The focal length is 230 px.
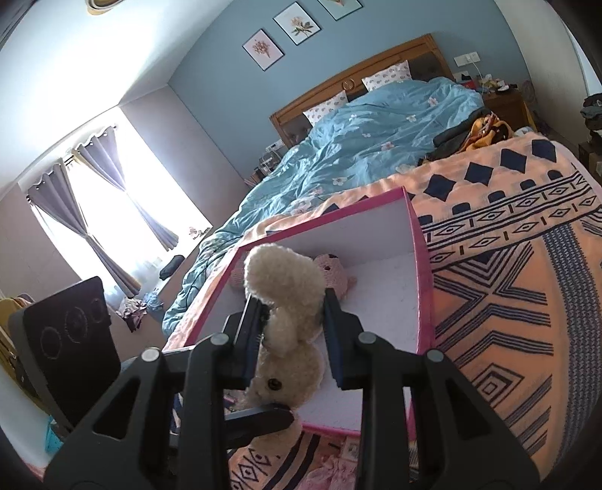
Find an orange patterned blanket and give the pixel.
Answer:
[508, 283]

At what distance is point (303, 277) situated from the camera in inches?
4.13

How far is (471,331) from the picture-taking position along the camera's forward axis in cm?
16.6

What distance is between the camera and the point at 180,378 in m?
0.063

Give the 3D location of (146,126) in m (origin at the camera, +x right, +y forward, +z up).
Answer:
(-1.655, 2.047, 1.258)

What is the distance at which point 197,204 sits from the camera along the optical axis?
2419 millimetres

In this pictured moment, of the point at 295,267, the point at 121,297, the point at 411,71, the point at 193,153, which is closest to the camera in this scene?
the point at 295,267

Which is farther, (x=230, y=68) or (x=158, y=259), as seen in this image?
(x=158, y=259)

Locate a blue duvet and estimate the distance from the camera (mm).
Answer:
[376, 132], 1112 mm

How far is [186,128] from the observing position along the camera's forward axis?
2419 millimetres

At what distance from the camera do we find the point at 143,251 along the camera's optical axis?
2146 mm

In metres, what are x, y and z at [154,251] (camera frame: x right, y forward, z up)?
(-1.525, 2.239, -0.159)

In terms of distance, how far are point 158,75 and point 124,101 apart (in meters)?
0.514

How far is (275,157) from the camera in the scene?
2.443m

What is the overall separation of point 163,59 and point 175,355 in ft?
9.630

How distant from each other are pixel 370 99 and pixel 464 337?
1654mm

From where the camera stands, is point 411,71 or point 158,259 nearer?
point 411,71

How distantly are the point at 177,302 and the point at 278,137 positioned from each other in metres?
1.928

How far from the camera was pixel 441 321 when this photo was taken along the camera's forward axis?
0.653ft
